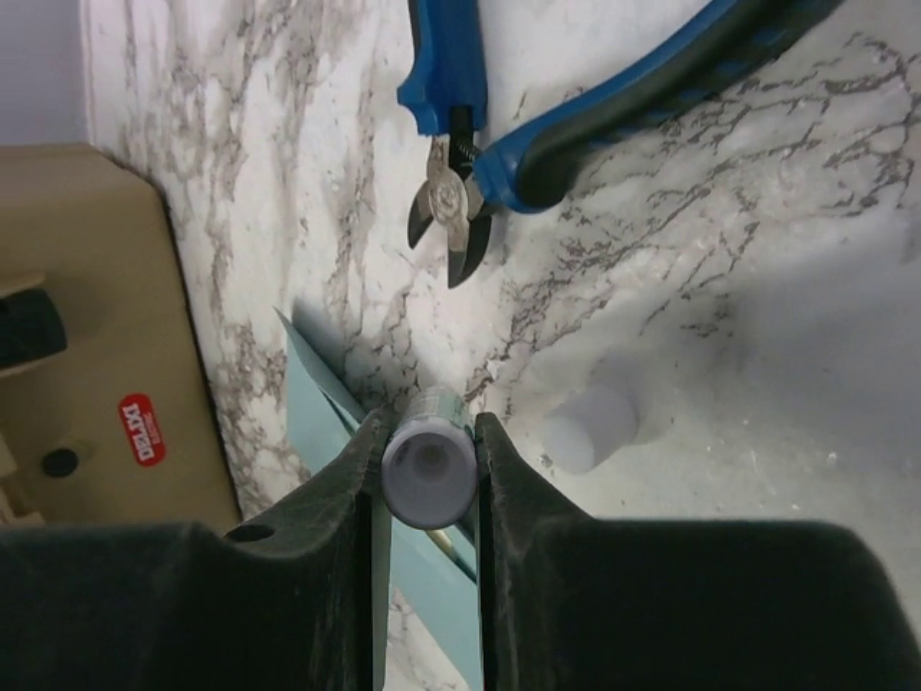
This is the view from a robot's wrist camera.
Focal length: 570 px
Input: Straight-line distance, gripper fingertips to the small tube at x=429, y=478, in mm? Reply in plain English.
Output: Right now, the small tube at x=429, y=478 is 33 millimetres from the gripper tips.
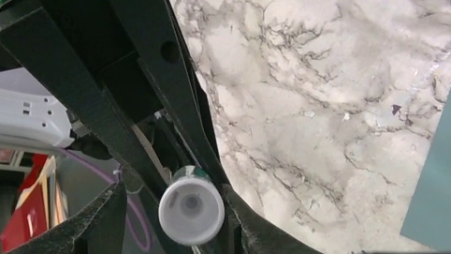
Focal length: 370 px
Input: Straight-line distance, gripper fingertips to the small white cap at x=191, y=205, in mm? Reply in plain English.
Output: Right now, the small white cap at x=191, y=205 is 26 millimetres from the gripper tips.
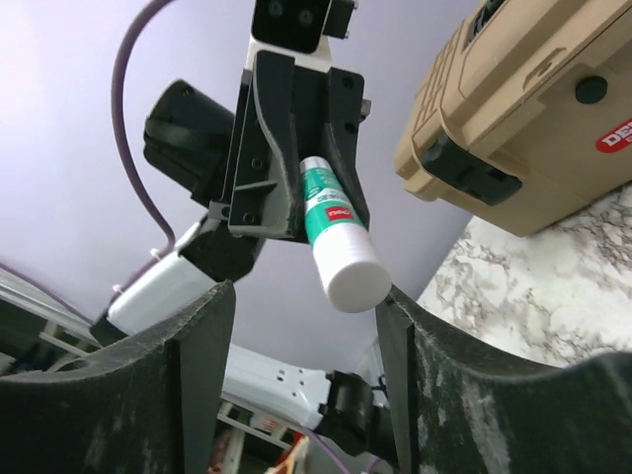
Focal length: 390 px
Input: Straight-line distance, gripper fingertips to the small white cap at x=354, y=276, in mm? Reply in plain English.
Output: Right now, the small white cap at x=354, y=276 is 46 millimetres from the gripper tips.
